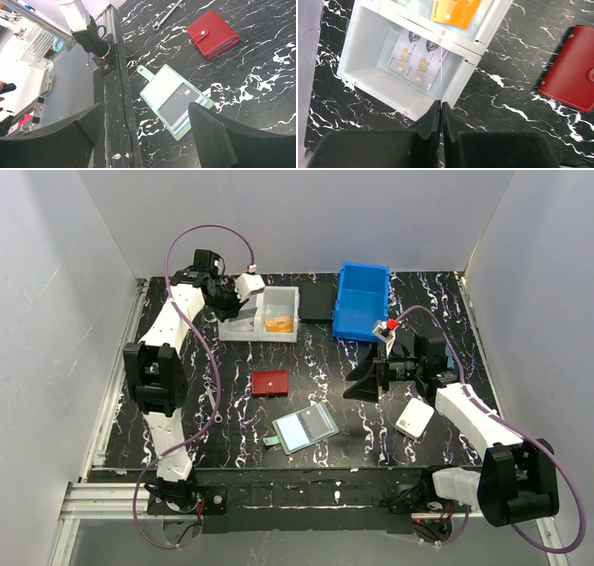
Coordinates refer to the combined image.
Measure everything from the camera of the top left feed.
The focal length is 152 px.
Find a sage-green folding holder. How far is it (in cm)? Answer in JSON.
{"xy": [153, 87], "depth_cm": 37.2}
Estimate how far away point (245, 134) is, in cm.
6.2
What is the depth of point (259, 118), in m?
0.240
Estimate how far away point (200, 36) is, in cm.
33.9
